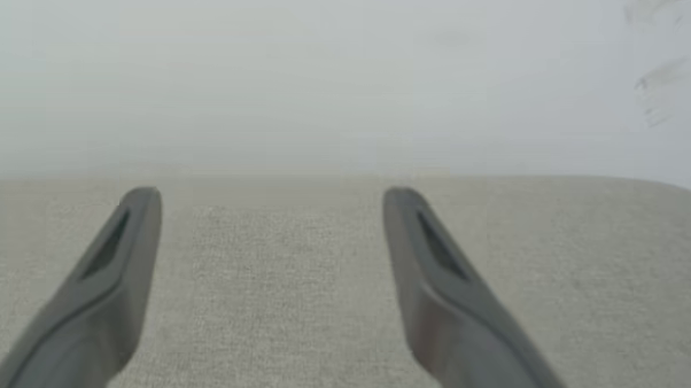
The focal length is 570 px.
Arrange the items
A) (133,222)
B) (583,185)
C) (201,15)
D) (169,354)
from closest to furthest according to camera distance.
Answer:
(133,222) → (169,354) → (583,185) → (201,15)

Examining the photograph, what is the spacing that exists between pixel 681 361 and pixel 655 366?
1.6cm

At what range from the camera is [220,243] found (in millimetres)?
388

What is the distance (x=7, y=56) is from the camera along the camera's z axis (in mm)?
582

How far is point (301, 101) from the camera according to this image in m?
0.62

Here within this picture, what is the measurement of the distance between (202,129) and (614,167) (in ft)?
1.55

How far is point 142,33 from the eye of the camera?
1.891ft

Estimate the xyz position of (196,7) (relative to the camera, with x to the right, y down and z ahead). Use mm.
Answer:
(-155, -196, 565)

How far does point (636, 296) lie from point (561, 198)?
0.11 m

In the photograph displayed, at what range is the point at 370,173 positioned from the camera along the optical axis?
677mm

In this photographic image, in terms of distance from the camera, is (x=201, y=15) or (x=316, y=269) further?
(x=201, y=15)

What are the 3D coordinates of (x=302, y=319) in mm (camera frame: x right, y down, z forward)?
(-26, 73, 329)

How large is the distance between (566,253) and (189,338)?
25.0cm

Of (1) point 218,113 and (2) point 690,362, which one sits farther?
(1) point 218,113

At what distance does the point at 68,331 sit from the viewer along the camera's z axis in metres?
0.07

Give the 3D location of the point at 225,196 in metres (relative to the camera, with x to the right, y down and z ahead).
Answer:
(-0.099, 0.002, 0.452)

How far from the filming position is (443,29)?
590 millimetres

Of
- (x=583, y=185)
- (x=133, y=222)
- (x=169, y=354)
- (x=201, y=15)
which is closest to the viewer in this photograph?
(x=133, y=222)

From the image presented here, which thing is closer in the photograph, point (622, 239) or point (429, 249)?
point (429, 249)

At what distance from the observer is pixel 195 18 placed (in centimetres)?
57.0

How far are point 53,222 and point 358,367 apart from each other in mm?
265

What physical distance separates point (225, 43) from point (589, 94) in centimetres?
39.2

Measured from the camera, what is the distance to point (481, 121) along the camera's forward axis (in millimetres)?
646
